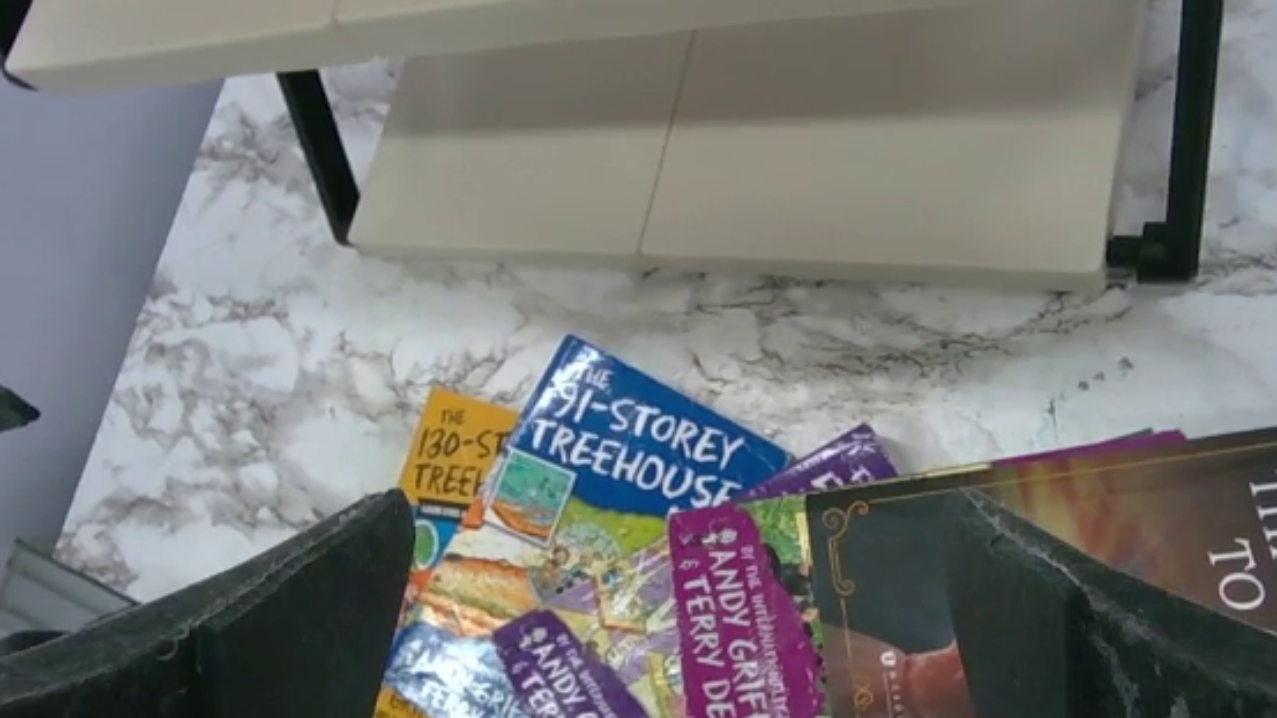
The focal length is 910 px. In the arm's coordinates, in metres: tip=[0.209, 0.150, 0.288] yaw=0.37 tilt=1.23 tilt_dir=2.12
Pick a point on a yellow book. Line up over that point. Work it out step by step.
Yellow book: pixel (460, 435)
Going straight down, the gripper lands at: (987, 618)
Error right in the picture ~ -0.277 m
Error up in the picture ~ 0.111 m
Picture right, in the arm's axes = (cos(yaw), sin(yaw)) = (cos(0.37), sin(0.37)) = (0.932, 0.362)
Picture up, in the arm's axes = (-sin(yaw), cos(yaw)) = (-0.362, 0.932)
Move = error right * picture right + error up * picture up = -0.277 * (0.932, 0.362) + 0.111 * (-0.362, 0.932) = (-0.298, 0.003) m
Goal = tip + move = (0.209, 0.150) + (-0.298, 0.003) = (-0.089, 0.153) m
Length of the move = sqrt((-0.298)**2 + 0.003**2) = 0.298 m
Already lined up (within 0.02 m)? 0.298 >= 0.02, so no
